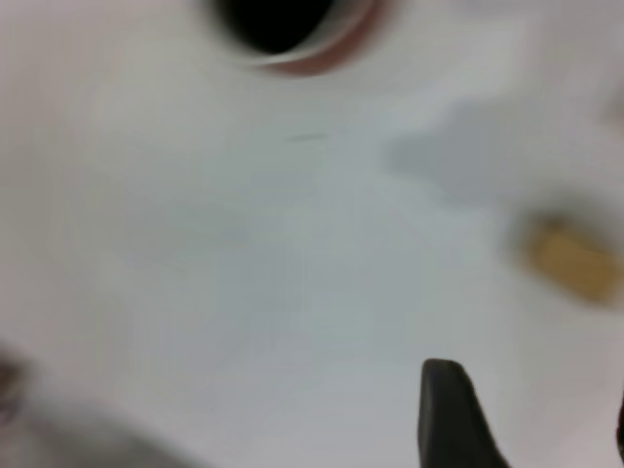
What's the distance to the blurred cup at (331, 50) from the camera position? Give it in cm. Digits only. 32
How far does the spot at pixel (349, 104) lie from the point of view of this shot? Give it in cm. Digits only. 35
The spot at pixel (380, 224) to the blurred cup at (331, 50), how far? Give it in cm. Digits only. 11
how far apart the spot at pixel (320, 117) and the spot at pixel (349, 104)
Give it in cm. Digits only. 2
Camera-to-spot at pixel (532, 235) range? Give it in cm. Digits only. 33
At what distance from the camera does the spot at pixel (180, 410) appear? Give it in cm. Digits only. 44
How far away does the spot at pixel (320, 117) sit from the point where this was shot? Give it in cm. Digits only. 36
